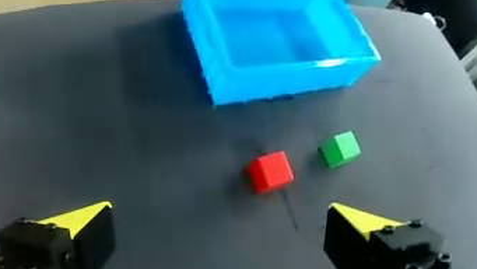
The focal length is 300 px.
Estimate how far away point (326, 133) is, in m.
0.347
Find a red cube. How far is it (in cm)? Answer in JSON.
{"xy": [272, 170], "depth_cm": 27.0}
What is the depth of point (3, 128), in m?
0.245
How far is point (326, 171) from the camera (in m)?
0.318
